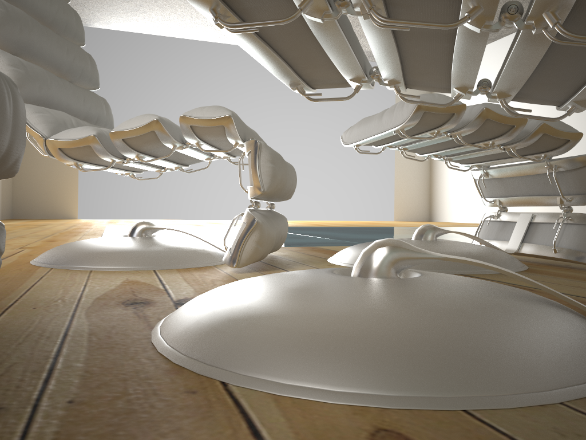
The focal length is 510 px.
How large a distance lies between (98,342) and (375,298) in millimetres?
296

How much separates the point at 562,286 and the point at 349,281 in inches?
25.2

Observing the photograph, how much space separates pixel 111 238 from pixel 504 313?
1123 mm

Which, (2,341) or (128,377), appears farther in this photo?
(2,341)

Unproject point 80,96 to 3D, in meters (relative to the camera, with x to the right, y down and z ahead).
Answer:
(-0.62, -0.32, 1.49)

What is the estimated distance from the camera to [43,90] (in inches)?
51.0

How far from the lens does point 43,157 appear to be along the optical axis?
6.27 m

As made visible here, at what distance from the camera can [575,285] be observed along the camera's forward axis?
1031 millimetres

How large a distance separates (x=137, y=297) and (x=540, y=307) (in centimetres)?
59

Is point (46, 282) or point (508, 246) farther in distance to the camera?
point (508, 246)

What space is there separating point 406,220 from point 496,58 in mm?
2689

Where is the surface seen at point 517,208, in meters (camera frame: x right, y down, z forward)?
(2.82, 0.04, 6.38)

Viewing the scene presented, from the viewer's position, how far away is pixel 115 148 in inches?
49.4

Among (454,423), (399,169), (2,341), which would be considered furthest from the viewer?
(399,169)

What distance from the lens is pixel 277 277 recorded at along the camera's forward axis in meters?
0.64

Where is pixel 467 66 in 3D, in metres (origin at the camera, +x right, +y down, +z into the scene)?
(0.22, -0.17, 0.63)

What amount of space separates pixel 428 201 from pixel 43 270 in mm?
7482

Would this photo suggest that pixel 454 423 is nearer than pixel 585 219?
Yes

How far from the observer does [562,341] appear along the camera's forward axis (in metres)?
0.46

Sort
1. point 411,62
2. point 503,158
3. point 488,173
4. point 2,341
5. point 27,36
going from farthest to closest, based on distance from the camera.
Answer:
point 488,173 > point 503,158 > point 27,36 > point 411,62 > point 2,341

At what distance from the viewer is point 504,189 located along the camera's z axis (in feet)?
5.32

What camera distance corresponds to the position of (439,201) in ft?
25.9

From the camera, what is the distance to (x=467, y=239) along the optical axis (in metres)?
2.72
